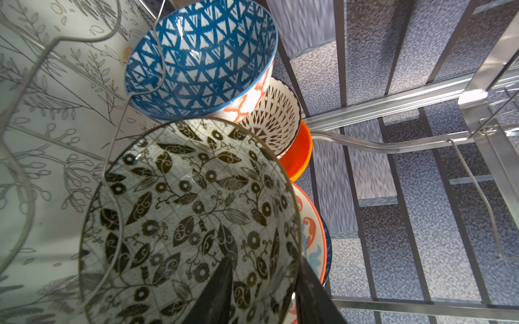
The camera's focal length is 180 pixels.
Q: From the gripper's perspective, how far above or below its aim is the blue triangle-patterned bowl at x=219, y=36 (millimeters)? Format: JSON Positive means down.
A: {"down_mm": -111}
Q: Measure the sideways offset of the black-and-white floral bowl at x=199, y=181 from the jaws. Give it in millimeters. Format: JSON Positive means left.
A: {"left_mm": 44}
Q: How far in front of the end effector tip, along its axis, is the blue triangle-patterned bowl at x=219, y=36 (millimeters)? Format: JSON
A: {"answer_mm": 141}
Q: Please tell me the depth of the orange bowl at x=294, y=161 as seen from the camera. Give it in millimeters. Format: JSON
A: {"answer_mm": 257}
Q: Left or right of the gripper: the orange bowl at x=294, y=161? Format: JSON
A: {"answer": "right"}
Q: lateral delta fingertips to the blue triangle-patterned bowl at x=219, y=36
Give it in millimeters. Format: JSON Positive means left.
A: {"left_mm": 42}
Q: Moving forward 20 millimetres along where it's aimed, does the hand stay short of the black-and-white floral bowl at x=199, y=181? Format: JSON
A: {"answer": true}
